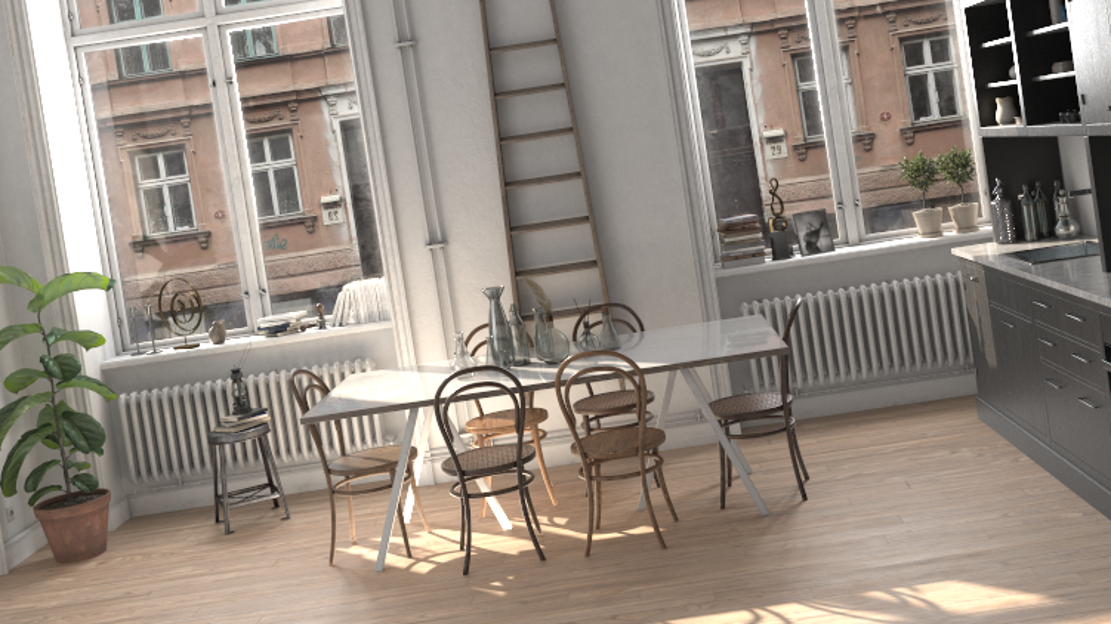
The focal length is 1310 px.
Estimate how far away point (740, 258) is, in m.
7.81
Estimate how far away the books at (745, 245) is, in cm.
784.0
